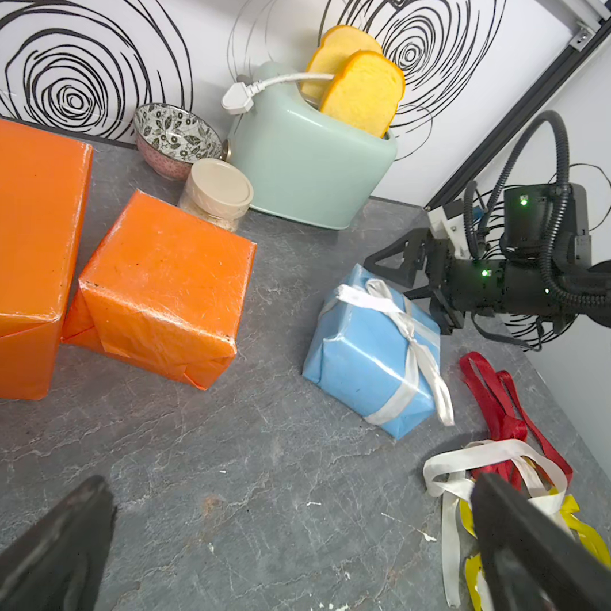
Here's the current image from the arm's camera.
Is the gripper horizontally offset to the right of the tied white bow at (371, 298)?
No
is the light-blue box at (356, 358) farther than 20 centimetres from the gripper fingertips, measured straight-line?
Yes
